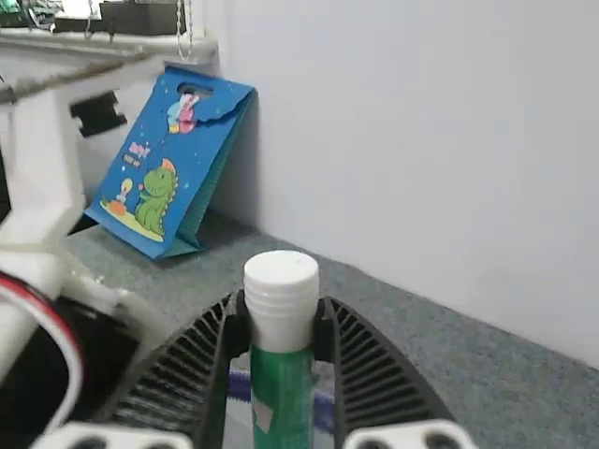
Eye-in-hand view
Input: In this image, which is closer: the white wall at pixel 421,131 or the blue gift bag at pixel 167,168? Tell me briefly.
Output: The white wall.
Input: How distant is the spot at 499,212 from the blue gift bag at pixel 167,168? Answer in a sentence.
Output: That's roughly 0.427 meters.
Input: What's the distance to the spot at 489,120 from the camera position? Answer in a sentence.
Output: That's 0.409 meters.
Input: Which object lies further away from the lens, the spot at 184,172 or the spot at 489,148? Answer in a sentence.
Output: That's the spot at 184,172.
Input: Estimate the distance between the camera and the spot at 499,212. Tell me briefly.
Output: Around 0.434 meters.
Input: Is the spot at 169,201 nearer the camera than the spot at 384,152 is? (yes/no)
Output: No.
